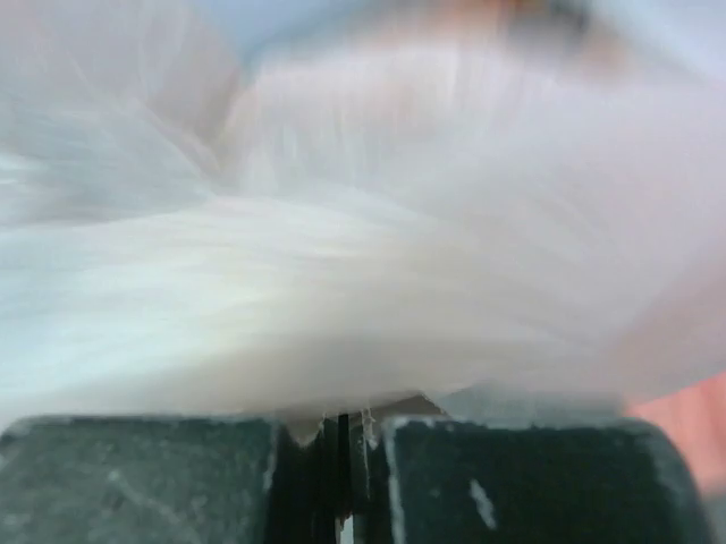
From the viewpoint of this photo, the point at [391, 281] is 243 mm away.
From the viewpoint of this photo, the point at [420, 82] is 261 mm away.
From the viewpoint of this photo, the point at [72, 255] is 250 mm away.
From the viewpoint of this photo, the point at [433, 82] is 261 mm away.
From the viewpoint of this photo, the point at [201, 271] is 241 mm away.
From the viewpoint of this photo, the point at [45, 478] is 30 mm away.
